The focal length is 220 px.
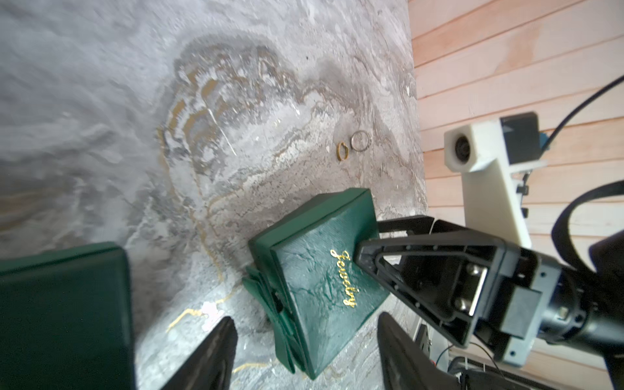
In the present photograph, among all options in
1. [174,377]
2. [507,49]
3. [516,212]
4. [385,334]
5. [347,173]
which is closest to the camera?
[174,377]

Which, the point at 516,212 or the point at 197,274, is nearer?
the point at 197,274

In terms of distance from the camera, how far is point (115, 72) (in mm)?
90

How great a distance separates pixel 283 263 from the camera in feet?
0.387

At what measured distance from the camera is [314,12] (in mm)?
196

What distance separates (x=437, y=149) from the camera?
0.522m

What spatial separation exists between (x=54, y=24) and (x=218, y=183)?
78 millimetres

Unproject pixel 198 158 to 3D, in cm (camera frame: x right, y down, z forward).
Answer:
(-5.6, -2.0, 11.5)

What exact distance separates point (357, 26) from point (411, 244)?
246 mm

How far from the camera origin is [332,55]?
215 millimetres

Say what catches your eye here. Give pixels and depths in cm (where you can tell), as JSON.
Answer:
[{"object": "gold ring", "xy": [343, 149]}, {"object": "lift-off lid box", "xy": [313, 270], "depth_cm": 13.0}, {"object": "silver ring", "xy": [360, 139]}]

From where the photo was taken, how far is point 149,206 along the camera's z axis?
0.098 meters

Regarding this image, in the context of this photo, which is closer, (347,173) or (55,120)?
(55,120)

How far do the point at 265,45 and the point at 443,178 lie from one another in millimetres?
531

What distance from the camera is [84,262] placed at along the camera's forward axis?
59mm

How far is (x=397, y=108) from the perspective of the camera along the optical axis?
1.195 ft

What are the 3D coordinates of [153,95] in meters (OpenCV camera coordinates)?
(-0.070, -0.045, 0.100)

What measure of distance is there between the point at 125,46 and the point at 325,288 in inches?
5.86
